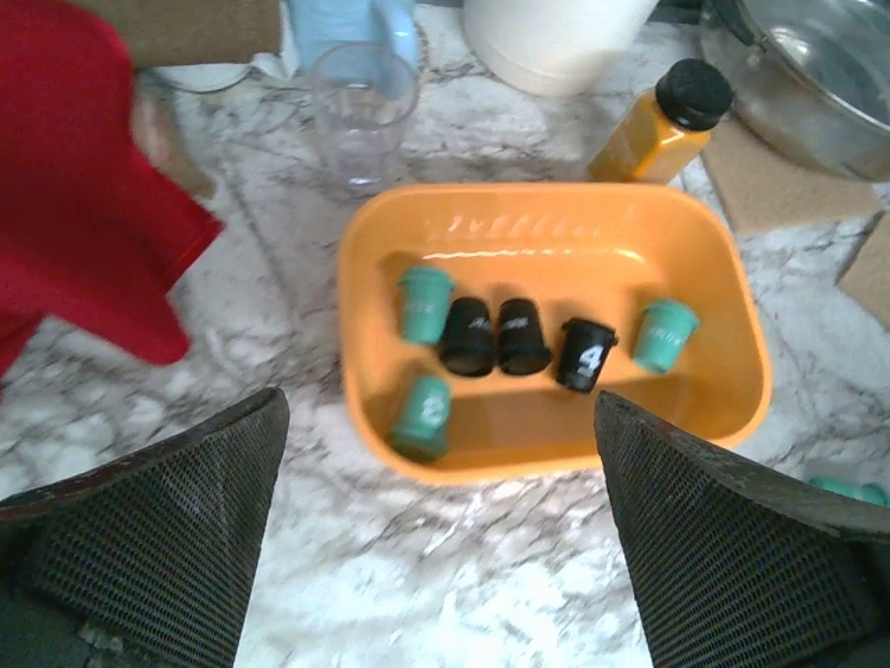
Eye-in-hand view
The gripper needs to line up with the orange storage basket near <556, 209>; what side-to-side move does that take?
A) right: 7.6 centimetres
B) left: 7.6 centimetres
A
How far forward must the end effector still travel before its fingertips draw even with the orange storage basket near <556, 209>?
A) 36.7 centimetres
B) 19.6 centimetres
B
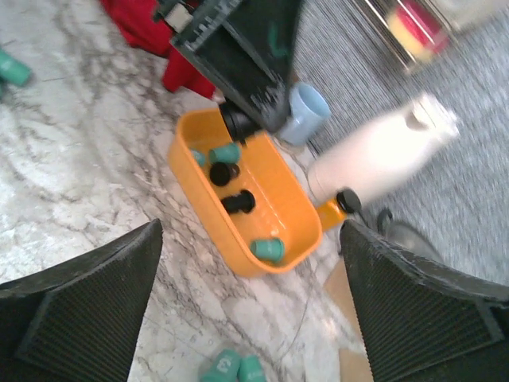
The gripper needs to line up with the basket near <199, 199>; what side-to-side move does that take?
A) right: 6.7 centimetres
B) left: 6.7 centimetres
B
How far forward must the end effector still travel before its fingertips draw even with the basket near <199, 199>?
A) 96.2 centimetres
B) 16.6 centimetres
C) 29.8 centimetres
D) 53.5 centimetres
B
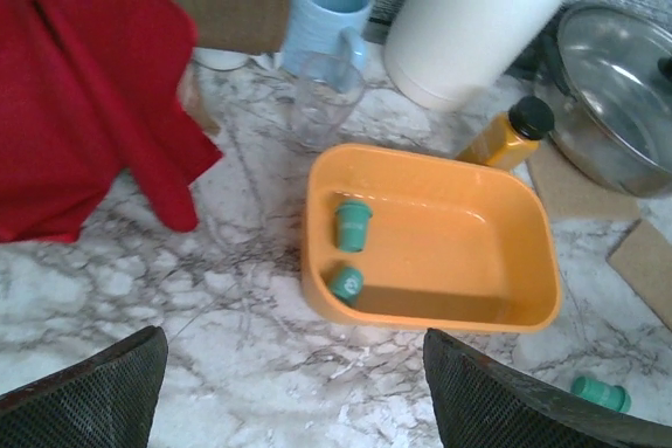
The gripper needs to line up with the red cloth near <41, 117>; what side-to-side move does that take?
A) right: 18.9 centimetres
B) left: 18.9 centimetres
B
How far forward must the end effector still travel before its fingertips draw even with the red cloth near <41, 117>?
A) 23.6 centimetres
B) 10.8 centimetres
A
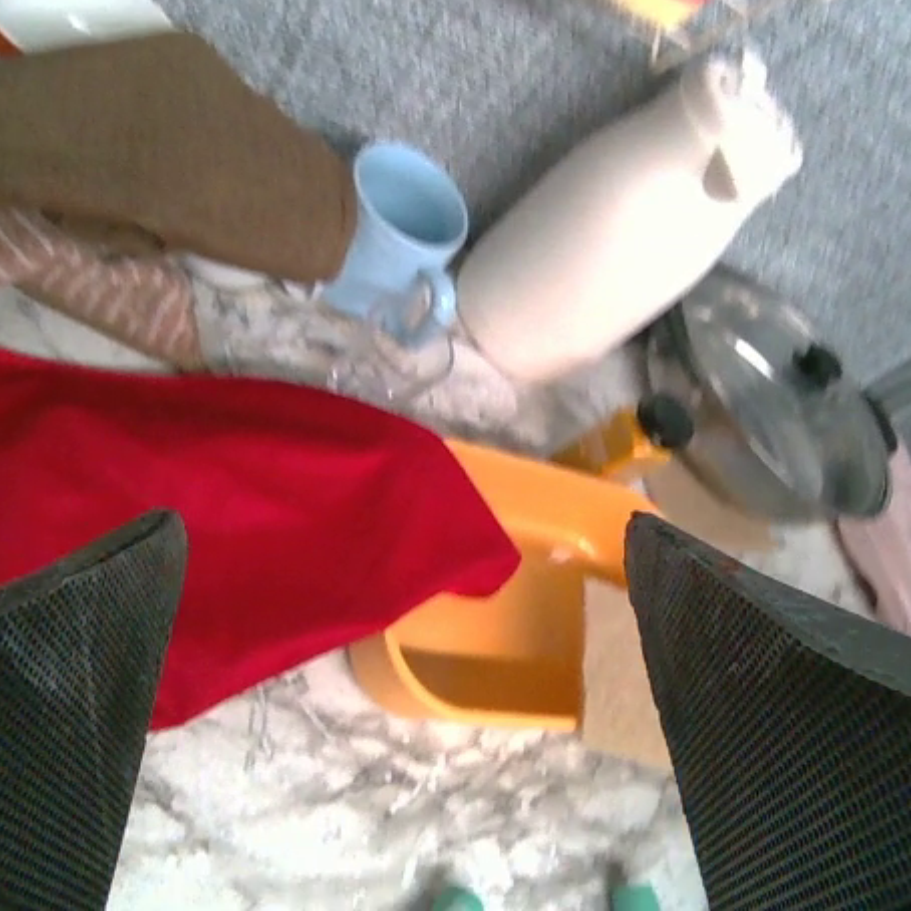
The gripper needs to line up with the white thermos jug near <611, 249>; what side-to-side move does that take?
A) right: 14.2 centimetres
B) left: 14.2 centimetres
A
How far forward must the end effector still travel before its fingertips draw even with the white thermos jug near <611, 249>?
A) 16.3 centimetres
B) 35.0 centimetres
B
